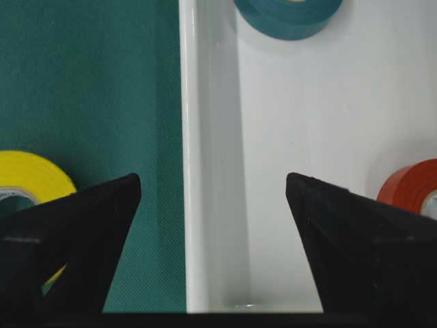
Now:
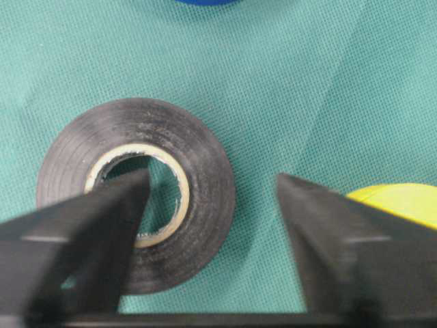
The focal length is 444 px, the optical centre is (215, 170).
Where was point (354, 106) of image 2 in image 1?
out of view
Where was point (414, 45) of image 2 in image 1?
out of view
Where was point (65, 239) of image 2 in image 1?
on the gripper
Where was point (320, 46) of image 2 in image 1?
out of view
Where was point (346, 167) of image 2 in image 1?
out of view
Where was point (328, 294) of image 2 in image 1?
on the gripper
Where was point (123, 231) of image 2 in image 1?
on the gripper
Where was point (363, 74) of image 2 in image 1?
out of view
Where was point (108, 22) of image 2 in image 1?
out of view
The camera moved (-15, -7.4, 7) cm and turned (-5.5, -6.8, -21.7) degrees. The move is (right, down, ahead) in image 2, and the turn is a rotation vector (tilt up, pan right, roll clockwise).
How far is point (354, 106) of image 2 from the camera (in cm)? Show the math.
Match in image 1: out of view, so can't triangulate
Estimated depth: about 18.7 cm
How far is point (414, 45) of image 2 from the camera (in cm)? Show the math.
Match in image 1: out of view, so can't triangulate
Estimated depth: about 19.1 cm
